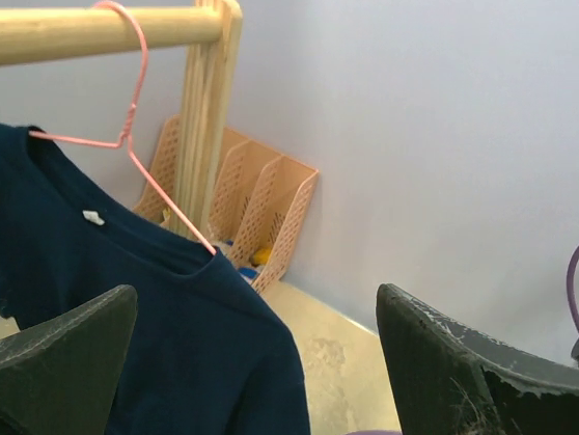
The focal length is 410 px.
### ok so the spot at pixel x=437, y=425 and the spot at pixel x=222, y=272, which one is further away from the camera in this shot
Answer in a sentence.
Checking the spot at pixel x=437, y=425 against the spot at pixel x=222, y=272, the farther from the camera turns out to be the spot at pixel x=222, y=272.

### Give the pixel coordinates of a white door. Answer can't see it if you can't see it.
can't see it

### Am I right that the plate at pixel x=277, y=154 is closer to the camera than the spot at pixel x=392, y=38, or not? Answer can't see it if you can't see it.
can't see it

